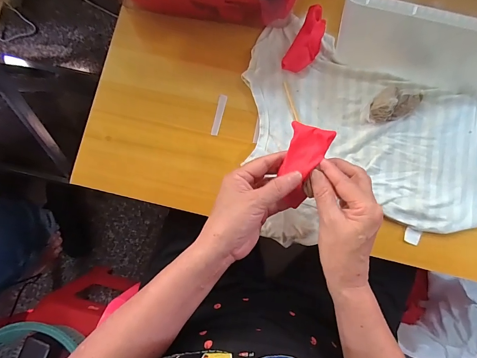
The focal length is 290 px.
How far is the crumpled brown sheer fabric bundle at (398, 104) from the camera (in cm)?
38.6
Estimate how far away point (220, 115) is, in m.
0.413
